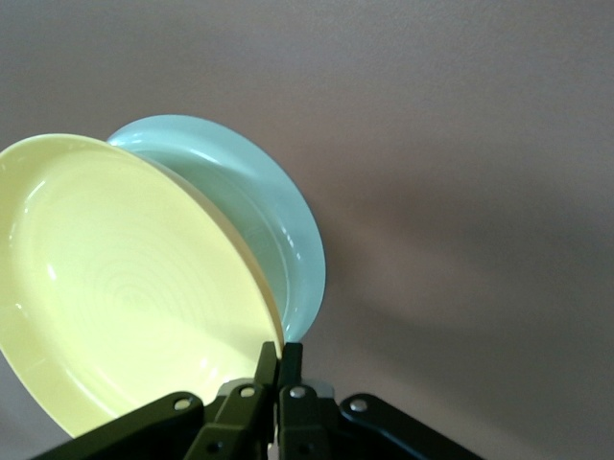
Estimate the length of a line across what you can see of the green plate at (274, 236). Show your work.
Physical span ≈ 14.5 cm
Opposite edges: (160, 116), (323, 298)
Apparent span = √((323 − 160)² + (298 − 116)²) = 244 px
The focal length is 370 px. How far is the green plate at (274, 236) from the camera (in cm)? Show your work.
Distance = focal length × physical span / apparent span = 370 × 14.5 / 244 = 22.0 cm
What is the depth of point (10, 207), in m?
0.179
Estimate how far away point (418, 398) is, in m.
0.237
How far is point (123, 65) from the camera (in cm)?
21.1
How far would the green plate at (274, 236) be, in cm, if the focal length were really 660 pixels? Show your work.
Distance = focal length × physical span / apparent span = 660 × 14.5 / 244 = 39.2 cm
